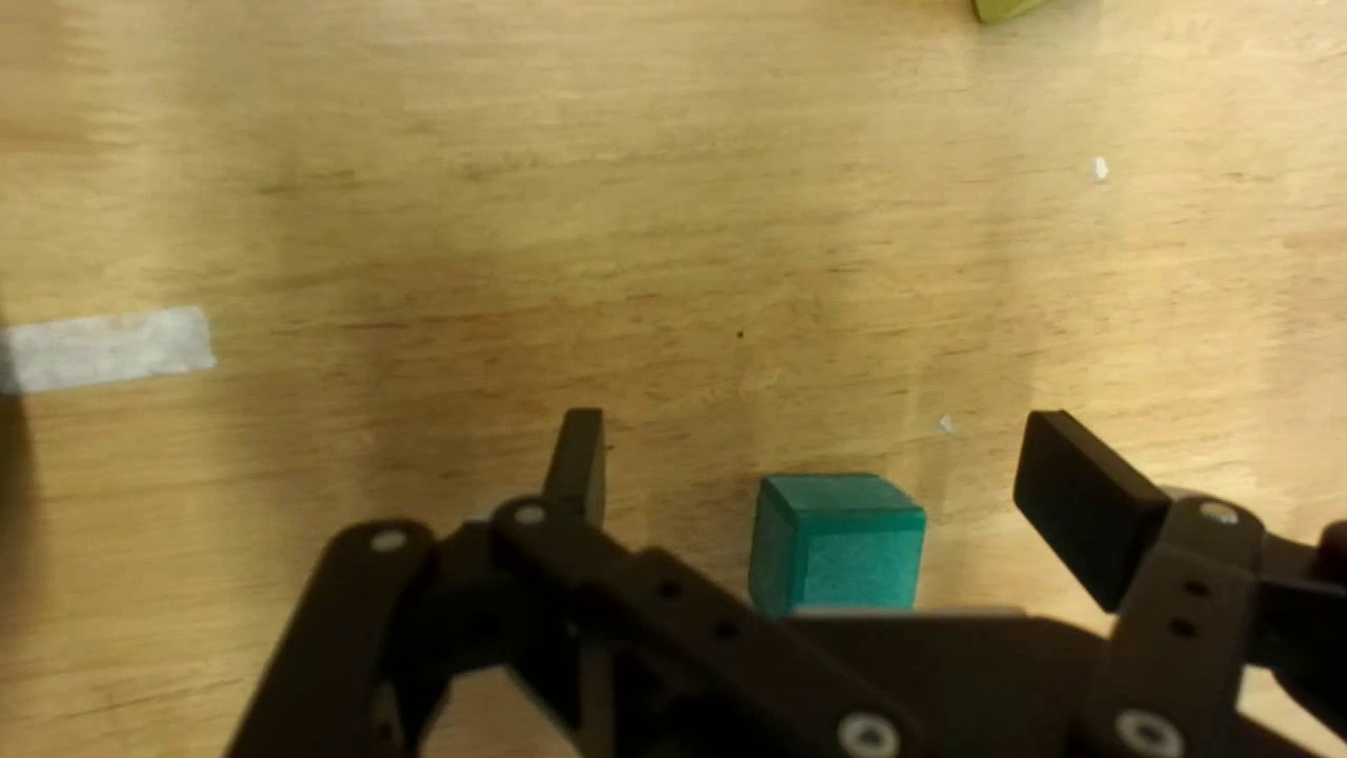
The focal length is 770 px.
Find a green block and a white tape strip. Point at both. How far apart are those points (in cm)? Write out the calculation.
Green block: at (859, 558), depth: about 17.5 cm
White tape strip: at (111, 348), depth: about 14.9 cm
Difference in the image plane: about 15.7 cm
Depth difference = 17.5 - 14.9 = 2.6 cm
Straight-line distance = sqrt(difference in the image plane^2 + depth difference^2) = sqrt(15.7^2 + 2.6^2) = 15.9 cm
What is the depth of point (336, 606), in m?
0.092
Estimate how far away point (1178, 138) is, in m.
0.195
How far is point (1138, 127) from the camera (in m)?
0.192
